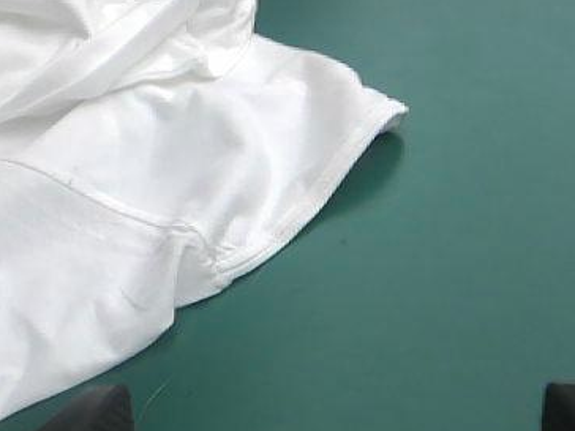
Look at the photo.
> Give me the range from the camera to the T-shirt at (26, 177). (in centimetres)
approximately 39 cm
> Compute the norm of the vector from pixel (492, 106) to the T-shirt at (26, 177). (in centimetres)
approximately 26 cm
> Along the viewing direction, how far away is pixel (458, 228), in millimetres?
approximately 381 mm
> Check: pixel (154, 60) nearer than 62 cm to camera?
yes
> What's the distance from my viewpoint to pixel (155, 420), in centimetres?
approximately 31 cm
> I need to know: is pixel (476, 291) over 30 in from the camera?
no
